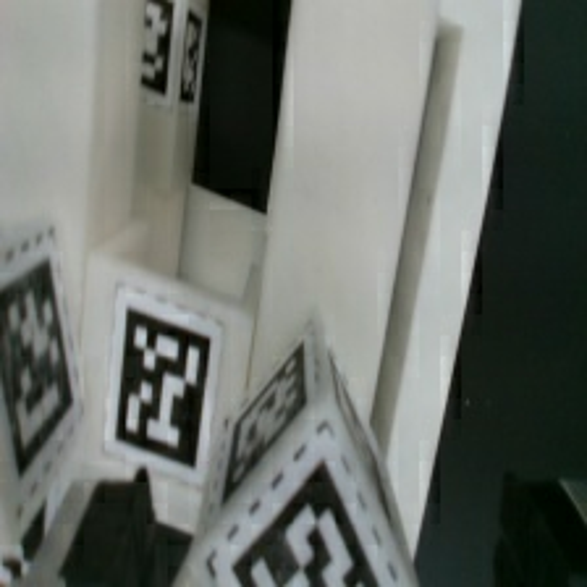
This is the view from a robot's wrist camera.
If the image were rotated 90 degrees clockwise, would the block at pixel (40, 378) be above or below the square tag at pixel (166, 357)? above
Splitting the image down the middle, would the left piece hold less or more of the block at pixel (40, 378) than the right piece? more
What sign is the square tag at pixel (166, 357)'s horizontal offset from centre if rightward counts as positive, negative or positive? negative
